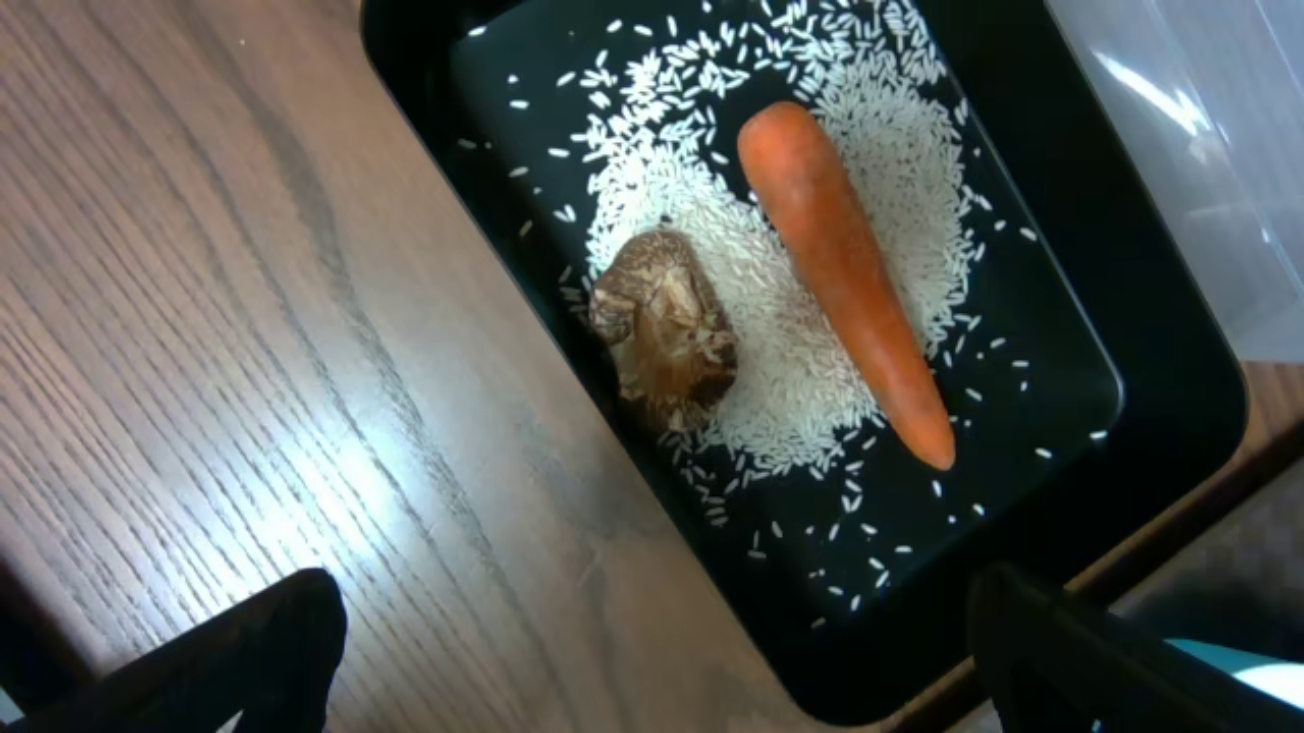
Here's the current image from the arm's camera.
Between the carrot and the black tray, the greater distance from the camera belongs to the black tray.
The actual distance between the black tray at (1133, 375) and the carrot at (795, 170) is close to 161 millimetres.
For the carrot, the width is 24 millimetres.
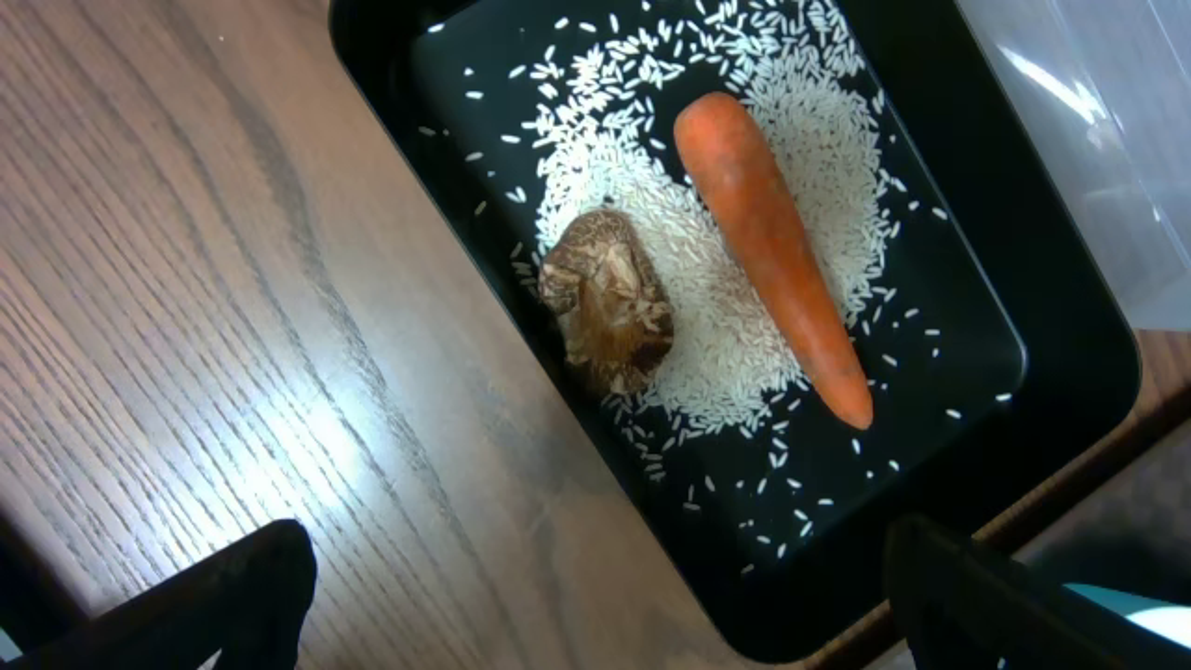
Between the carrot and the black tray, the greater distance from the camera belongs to the black tray.
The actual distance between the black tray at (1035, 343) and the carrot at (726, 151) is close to 162 millimetres.
